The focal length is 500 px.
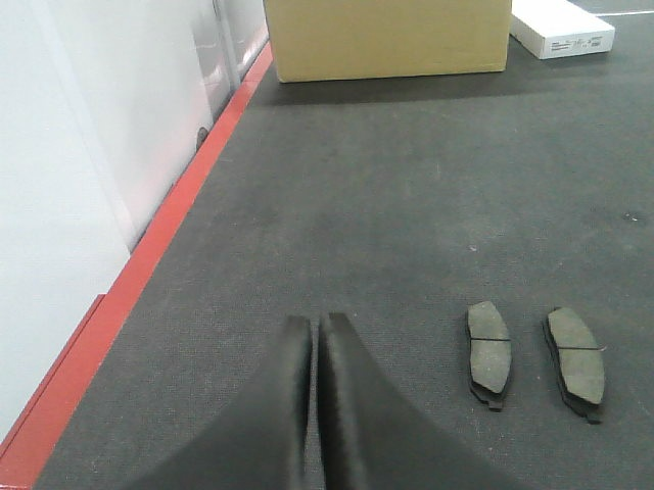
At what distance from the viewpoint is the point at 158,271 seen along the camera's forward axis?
22.99 inches

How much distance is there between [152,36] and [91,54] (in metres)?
0.18

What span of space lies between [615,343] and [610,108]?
49.1 cm

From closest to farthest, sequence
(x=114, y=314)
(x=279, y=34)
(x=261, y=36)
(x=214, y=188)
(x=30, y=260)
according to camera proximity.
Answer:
(x=30, y=260), (x=114, y=314), (x=214, y=188), (x=279, y=34), (x=261, y=36)

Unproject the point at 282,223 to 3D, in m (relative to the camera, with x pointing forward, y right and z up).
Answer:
(0.635, -0.041, -0.001)

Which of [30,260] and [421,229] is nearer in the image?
[30,260]

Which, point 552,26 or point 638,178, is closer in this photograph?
point 638,178

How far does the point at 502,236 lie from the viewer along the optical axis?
22.15 inches

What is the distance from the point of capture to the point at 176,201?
716 millimetres

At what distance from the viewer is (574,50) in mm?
972

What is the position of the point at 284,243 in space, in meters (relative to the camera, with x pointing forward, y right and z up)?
(0.599, -0.036, -0.025)

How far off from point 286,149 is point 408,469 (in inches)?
29.66

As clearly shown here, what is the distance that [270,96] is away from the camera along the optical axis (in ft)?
3.24

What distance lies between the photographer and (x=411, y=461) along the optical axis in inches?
2.61

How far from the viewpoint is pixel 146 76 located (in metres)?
0.72

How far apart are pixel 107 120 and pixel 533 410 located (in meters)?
0.55

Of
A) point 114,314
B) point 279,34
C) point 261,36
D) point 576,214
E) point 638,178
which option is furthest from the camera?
point 261,36

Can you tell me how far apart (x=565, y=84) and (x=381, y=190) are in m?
0.45

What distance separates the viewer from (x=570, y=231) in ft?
1.82

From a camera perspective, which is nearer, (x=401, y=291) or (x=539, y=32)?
(x=401, y=291)

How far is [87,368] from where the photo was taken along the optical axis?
480 mm

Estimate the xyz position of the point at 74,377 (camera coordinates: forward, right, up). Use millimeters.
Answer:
(474, -223, -144)

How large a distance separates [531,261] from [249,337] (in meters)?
0.30
